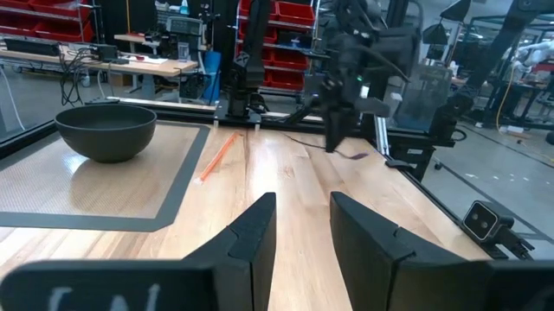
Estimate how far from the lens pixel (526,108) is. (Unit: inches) Roughly 168 inches.
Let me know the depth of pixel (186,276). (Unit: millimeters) Roughly 35 millimeters.
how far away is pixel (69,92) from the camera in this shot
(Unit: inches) Roughly 85 inches.
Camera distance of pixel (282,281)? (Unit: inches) Roughly 12 inches.
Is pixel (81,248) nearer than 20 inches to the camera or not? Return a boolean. True
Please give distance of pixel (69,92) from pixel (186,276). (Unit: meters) Roughly 2.71 meters.
